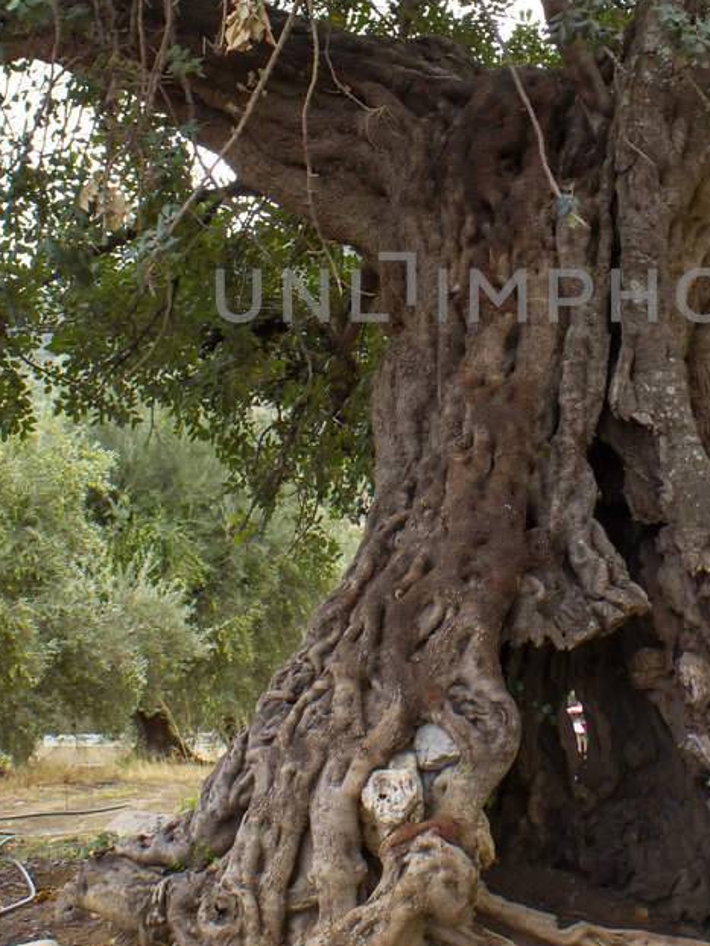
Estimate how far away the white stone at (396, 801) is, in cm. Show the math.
Opposite edges: (409, 751), (378, 851)
True size ≈ 35.8 cm
Size in the image = √((409 − 378)² + (851 − 751)²) = 105 px
Focal length ≈ 1600 px
Distance from the camera = focal length × true size / size in the image = 1600 × 35.8 / 105 = 545.5 cm
